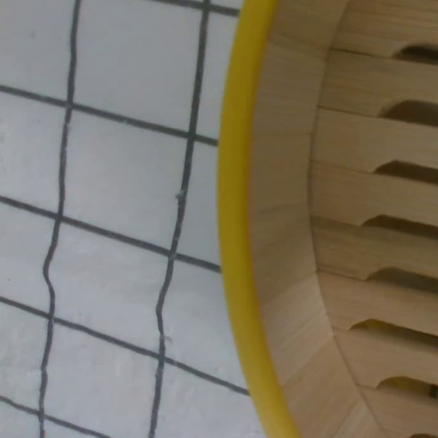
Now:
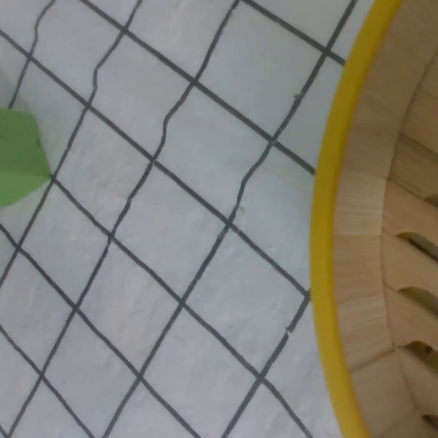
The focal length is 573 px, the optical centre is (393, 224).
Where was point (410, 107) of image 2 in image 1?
[311, 186]
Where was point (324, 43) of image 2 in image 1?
[185, 128]
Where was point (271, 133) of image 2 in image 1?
[167, 246]
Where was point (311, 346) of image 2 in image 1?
out of view
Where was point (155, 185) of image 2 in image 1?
[65, 344]
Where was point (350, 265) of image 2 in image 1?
[314, 401]
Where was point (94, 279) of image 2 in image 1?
out of view
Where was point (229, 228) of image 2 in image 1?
[164, 362]
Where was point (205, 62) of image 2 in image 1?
[62, 192]
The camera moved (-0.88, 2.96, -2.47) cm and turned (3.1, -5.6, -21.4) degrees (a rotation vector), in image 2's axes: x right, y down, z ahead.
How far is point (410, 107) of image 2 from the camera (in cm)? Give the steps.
Match in image 1: (311, 186)
Lens distortion: small
Without the rotation = (311, 186) rotated by (-3.1, 5.6, 21.4) degrees = (380, 200)
Disparity in y = 200 - 107 = 93 px
Pixels from centre = 200 - 224 = -24 px
Depth = (focal length · move down - pixels from centre · move ahead) / disparity = (573 · 2.96 - (-24) · (-2.47)) / 93 = (1696.08 - 59.28) / 93 = 1636.8 / 93 = 17.6 cm
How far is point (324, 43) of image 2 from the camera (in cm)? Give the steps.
Match in image 1: (185, 128)
Lens distortion: small
Without the rotation = (185, 128) rotated by (-3.1, 5.6, 21.4) degrees = (288, 105)
Disparity in y = 105 - 43 = 62 px
Pixels from centre = 105 - 224 = -119 px
Depth = (focal length · move down - pixels from centre · move ahead) / disparity = (573 · 2.96 - (-119) · (-2.47)) / 62 = (1696.08 - 293.93) / 62 = 1402.15 / 62 = 22.6 cm
